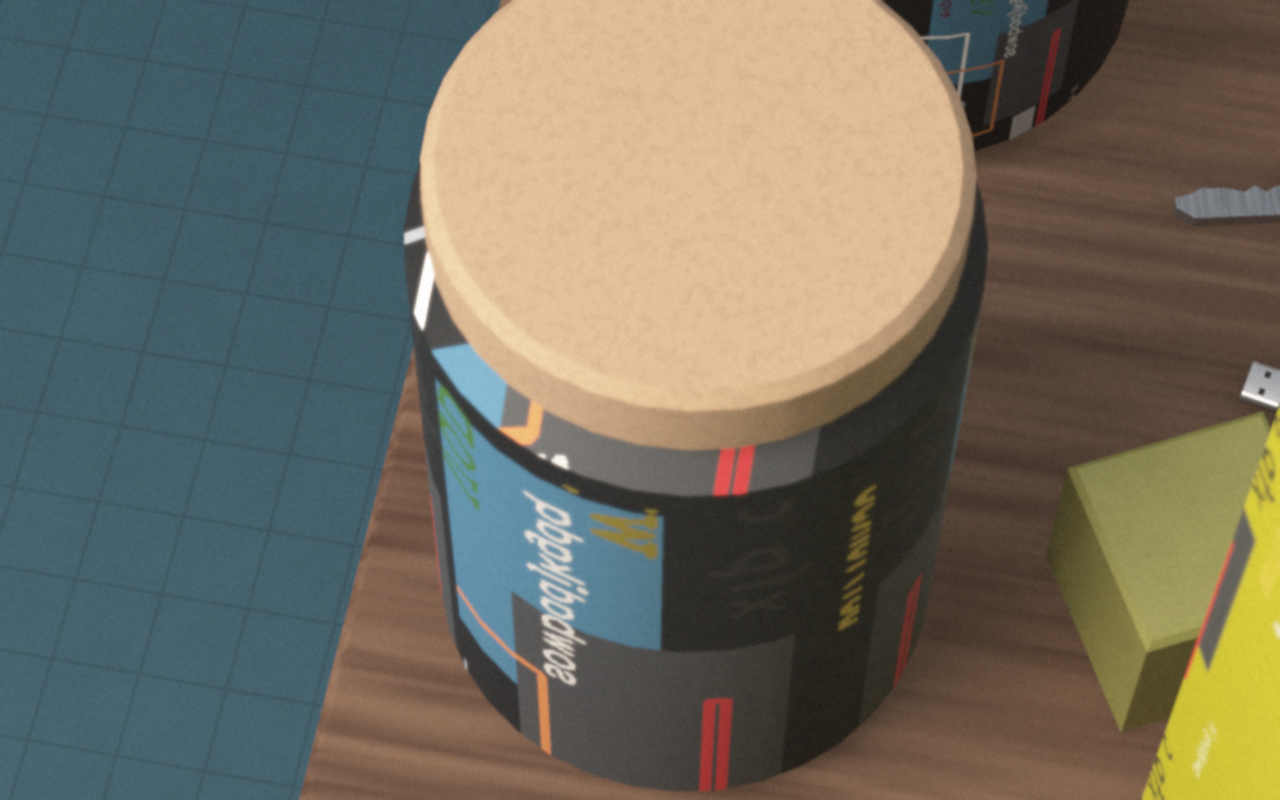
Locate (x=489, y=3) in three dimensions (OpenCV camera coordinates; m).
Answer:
(-0.061, -0.161, 1.385)

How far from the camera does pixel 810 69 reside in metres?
0.469

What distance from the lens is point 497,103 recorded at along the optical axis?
466mm

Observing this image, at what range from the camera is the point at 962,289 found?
1.549 feet

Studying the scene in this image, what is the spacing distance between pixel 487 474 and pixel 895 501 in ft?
0.192

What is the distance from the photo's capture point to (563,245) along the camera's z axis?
1.494 ft

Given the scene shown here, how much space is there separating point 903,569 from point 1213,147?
0.141m

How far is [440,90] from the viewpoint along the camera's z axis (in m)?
0.469

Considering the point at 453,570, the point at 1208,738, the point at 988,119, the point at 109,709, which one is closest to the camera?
the point at 1208,738

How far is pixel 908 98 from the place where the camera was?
18.37 inches

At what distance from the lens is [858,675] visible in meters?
0.536

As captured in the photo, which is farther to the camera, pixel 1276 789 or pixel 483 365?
pixel 483 365

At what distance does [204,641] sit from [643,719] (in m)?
0.739

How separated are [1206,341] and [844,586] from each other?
0.127 m

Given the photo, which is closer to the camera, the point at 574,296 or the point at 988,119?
the point at 574,296

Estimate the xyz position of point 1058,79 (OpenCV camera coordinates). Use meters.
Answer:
(0.074, -0.057, 0.605)

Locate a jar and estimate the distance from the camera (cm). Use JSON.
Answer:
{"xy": [692, 370], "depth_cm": 44.6}

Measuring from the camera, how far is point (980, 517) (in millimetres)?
583
